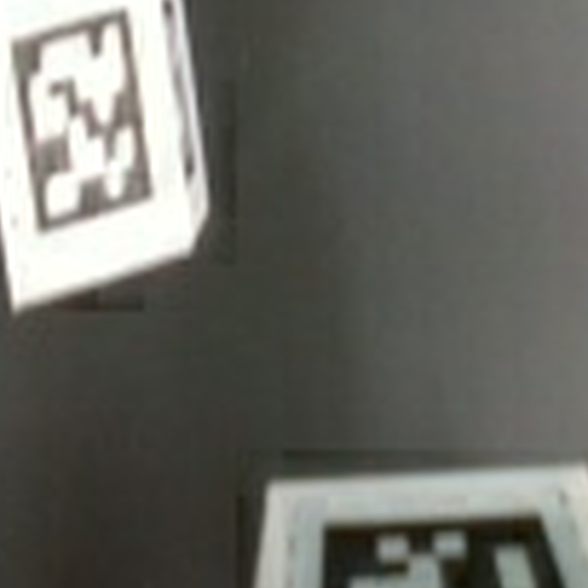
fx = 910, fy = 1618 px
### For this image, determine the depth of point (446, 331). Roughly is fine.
19cm

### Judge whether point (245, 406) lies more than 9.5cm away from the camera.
Yes

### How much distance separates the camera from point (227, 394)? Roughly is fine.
19cm

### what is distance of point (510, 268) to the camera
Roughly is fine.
19cm

